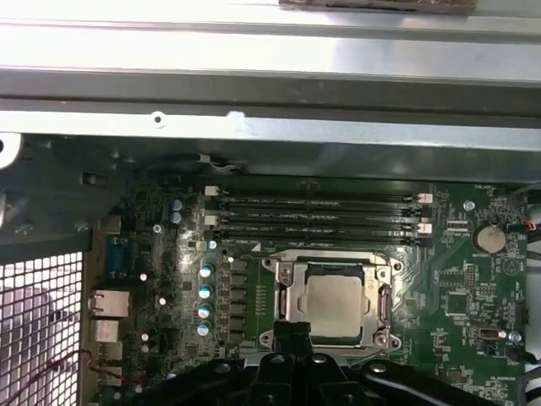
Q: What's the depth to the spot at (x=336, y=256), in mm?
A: 242 millimeters
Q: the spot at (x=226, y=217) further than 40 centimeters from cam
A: no
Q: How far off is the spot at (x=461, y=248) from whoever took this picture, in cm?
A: 24.5 centimeters
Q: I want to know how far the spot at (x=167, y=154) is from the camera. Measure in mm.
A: 188 millimeters
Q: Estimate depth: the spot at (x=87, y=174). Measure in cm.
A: 16.0 centimeters
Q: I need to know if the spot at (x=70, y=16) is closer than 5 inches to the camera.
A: no
